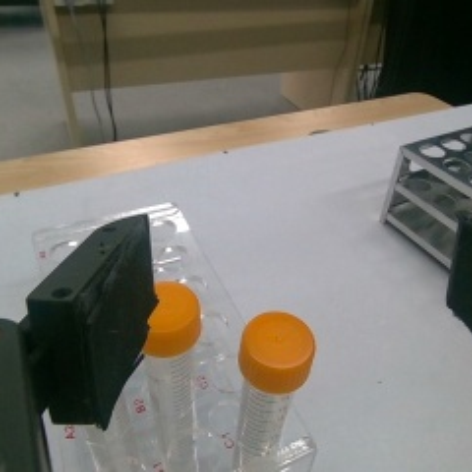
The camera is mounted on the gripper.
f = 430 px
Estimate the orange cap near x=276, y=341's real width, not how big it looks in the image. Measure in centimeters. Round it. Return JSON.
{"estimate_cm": 2}
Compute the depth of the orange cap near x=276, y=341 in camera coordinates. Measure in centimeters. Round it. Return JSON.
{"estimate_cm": 12}
